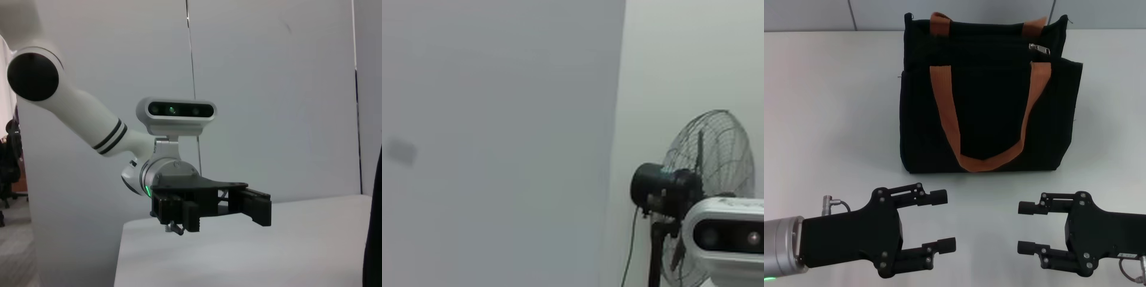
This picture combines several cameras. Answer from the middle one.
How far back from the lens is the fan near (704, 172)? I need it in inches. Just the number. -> 106.7
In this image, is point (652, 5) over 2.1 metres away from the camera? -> yes
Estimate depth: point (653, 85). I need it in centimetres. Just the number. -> 274.4
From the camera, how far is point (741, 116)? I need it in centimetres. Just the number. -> 270.5
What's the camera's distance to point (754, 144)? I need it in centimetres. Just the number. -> 269.7
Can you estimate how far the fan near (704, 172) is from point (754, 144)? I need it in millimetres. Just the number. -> 172
